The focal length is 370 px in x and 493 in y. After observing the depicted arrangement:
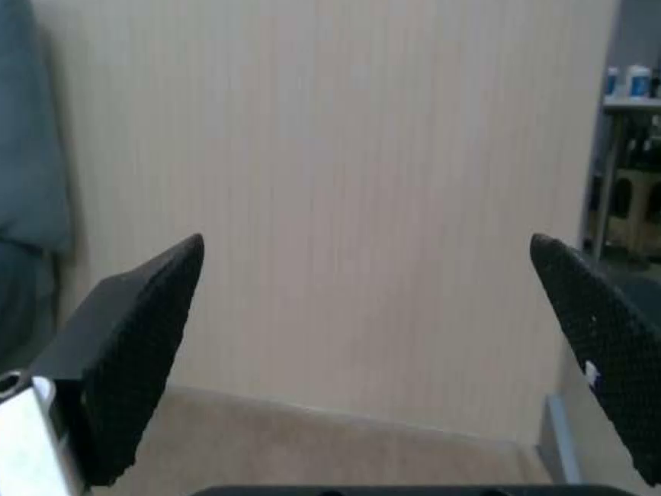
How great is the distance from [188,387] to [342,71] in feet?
2.303

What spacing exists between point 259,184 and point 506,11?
544mm

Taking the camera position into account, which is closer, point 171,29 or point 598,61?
point 598,61

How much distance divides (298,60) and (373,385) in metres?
0.569

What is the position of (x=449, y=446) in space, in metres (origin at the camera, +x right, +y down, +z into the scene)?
(0.267, 0.336, 0.840)

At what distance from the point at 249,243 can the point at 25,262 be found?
49.7 centimetres

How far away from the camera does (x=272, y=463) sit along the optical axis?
772 mm

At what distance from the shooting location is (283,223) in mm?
830

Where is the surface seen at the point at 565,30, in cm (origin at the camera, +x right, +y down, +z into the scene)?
(42.2, -29.3, 65.9)

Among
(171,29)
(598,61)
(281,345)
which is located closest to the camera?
(598,61)

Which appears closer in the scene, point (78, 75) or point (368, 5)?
point (368, 5)

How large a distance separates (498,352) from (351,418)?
0.359 metres

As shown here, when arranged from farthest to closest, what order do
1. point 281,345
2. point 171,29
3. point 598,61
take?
1. point 281,345
2. point 171,29
3. point 598,61

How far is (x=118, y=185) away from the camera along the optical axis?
0.871 m

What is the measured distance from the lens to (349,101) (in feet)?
2.452

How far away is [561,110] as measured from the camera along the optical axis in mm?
691

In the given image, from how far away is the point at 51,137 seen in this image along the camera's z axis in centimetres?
82.5

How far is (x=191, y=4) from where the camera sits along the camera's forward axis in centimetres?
75.0

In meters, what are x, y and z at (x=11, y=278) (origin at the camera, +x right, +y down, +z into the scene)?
(-0.681, 0.049, 0.796)

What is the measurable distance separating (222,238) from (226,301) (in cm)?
11.9

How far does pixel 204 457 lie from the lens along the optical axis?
773 mm

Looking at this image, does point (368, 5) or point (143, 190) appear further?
point (143, 190)

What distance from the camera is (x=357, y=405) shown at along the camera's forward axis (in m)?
0.905
